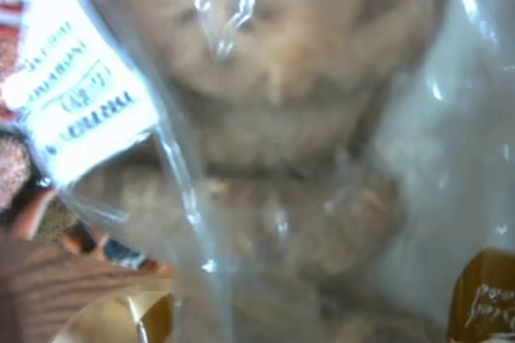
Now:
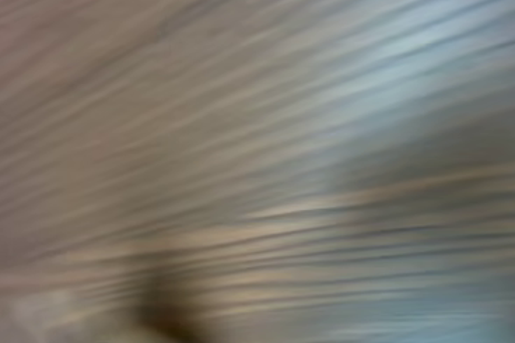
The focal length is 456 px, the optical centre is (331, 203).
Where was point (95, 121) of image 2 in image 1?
out of view
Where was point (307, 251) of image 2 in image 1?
out of view
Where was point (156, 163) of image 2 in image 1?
out of view
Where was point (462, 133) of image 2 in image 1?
out of view
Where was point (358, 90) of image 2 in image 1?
out of view
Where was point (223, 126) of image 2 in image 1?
out of view
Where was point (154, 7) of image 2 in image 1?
out of view
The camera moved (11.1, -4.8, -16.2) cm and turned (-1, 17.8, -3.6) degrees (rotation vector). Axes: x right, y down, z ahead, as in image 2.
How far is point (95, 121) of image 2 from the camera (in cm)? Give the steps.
Match in image 1: out of view, so can't triangulate
Estimated depth ≈ 24.2 cm
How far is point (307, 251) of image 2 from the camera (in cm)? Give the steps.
Match in image 1: out of view, so can't triangulate
Estimated depth ≈ 22.9 cm
